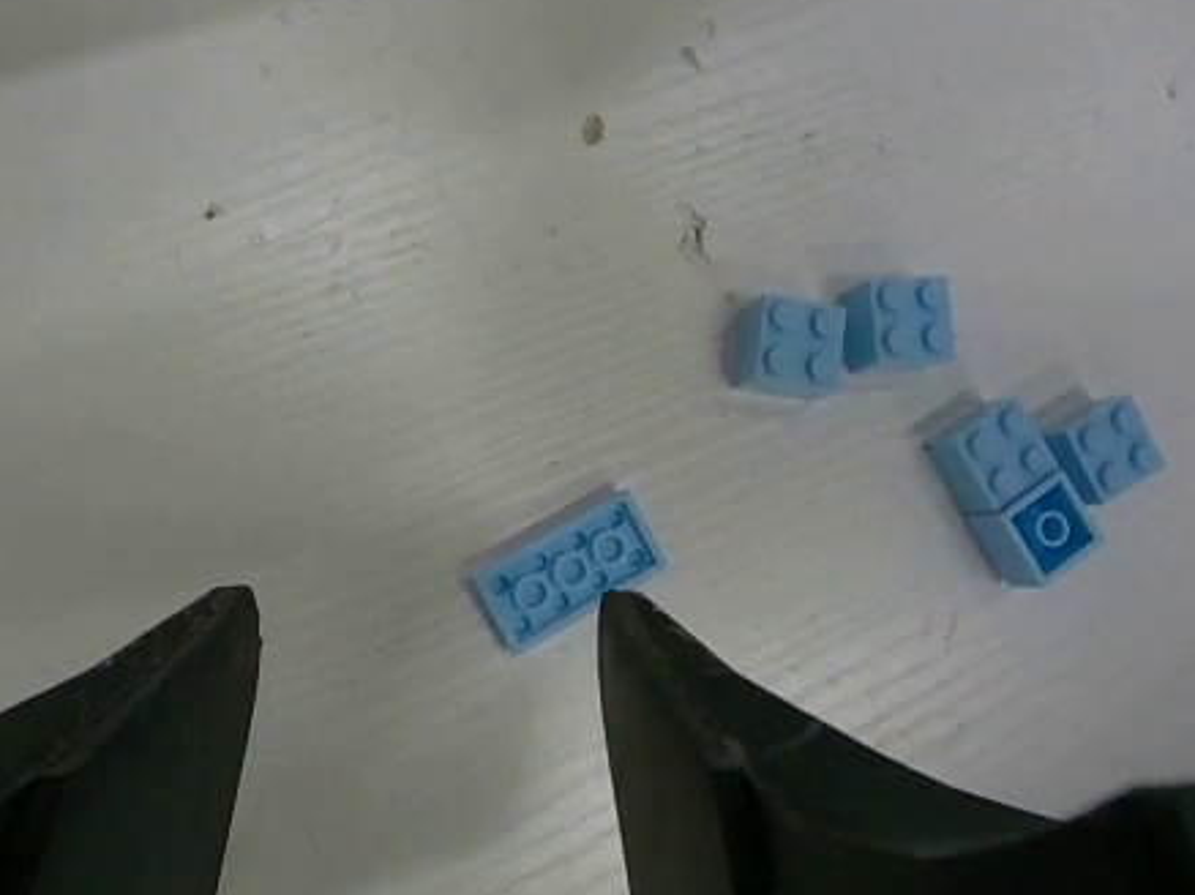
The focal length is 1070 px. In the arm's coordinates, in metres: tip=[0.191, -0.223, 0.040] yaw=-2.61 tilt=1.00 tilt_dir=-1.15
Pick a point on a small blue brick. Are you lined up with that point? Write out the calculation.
Small blue brick: pixel (1106, 448)
Spot straight below the gripper: (417, 613)
Offset right in the image ≈ 0.128 m
Offset up in the image ≈ 0.029 m
Image right, in the arm's axes = (cos(yaw), sin(yaw)) = (cos(-2.61), sin(-2.61)) = (-0.862, -0.507)
Image up, in the arm's axes = (-sin(yaw), cos(yaw)) = (0.507, -0.862)
Move = offset right · image right + offset up · image up = 0.128 · (-0.862, -0.507) + 0.029 · (0.507, -0.862) = (-0.096, -0.090) m
Goal = tip + move = (0.191, -0.223) + (-0.096, -0.090) = (0.095, -0.313) m
Length of the move = √((-0.096)² + (-0.090)²) = 0.132 m
Lined up (within 0.02 m)? 0.132 ≥ 0.02, so no
